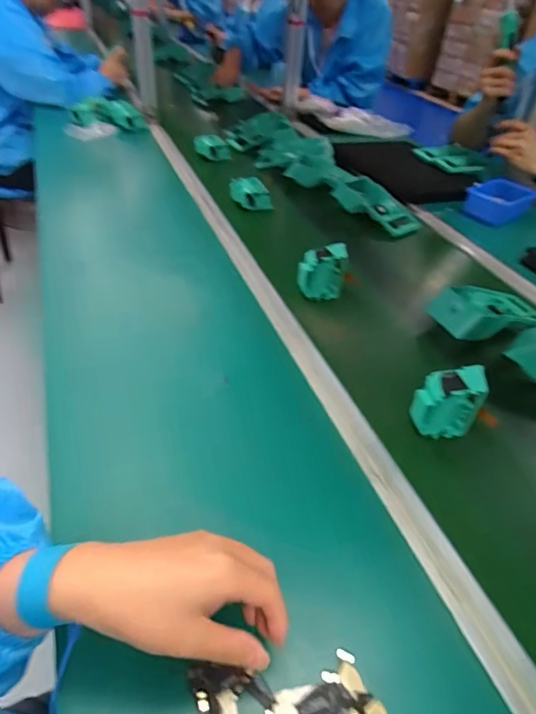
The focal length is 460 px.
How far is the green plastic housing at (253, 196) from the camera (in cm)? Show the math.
Edge pixels: (229, 193), (269, 193)
Physical size ≈ 8.3 cm
Apparent size = 269 − 229 = 40 px
Distance from the camera = focal length × physical size ÷ apparent size = 460 × 8.3 ÷ 40 = 95.5 cm
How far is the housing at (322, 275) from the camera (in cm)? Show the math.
Edge pixels: (328, 245), (327, 301)
Physical size ≈ 8.7 cm
Apparent size = √((328 − 327)² + (301 − 245)²) = 56 px
Distance from the camera = focal length × physical size ÷ apparent size = 460 × 8.7 ÷ 56 = 71.5 cm
